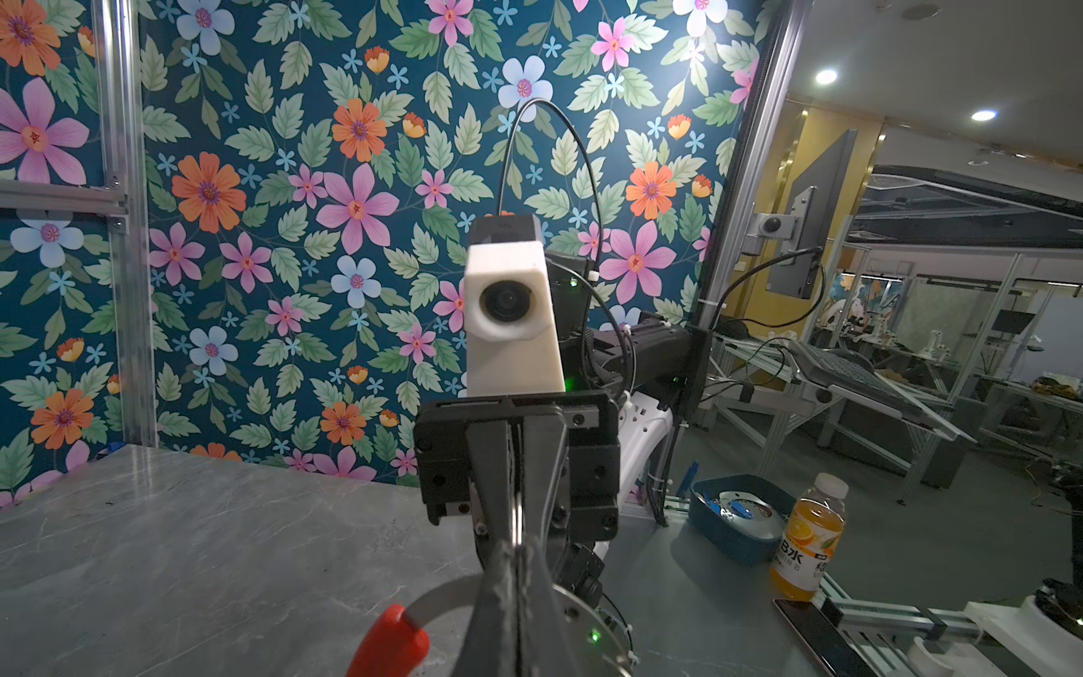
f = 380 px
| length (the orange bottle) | 0.200 meters. |
